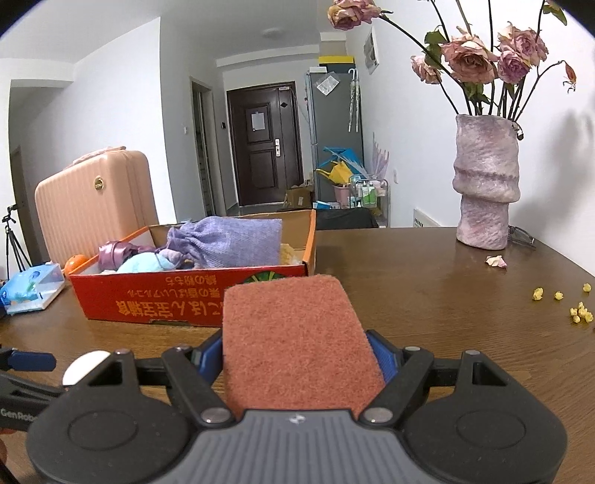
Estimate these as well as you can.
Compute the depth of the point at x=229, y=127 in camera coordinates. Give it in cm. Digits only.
420.1

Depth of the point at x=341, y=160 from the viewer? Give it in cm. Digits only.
247.7

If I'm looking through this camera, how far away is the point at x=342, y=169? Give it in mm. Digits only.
2442

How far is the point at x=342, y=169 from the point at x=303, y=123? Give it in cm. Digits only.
230.1

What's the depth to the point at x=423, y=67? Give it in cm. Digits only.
37.9

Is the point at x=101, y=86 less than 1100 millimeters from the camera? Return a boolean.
False

